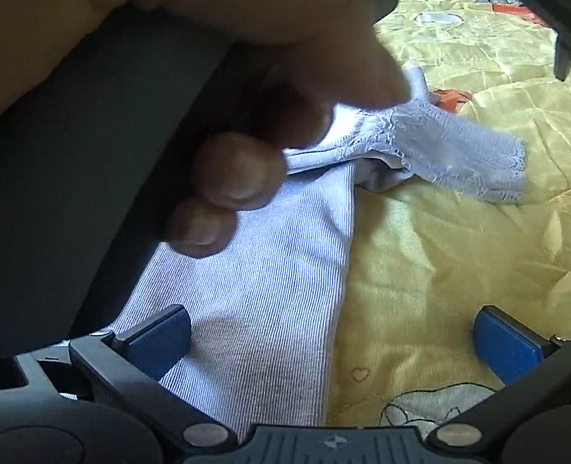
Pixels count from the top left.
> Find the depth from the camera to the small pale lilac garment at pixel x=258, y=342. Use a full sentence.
The distance from the camera to the small pale lilac garment at pixel x=258, y=342 is 14.9 centimeters.
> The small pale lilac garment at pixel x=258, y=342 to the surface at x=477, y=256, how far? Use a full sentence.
Between the small pale lilac garment at pixel x=258, y=342 and the surface at x=477, y=256, the distance is 9.7 centimeters.
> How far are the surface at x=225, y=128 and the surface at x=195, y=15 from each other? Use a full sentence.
The straight-line distance between the surface at x=225, y=128 and the surface at x=195, y=15 is 2.7 centimeters.
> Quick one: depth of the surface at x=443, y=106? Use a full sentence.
The photo places the surface at x=443, y=106 at a depth of 28.7 centimeters.
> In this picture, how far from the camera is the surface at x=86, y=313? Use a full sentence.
The camera is separated from the surface at x=86, y=313 by 7.3 centimeters.
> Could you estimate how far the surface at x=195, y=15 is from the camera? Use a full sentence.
The estimated depth of the surface at x=195, y=15 from the camera is 5.7 centimeters.
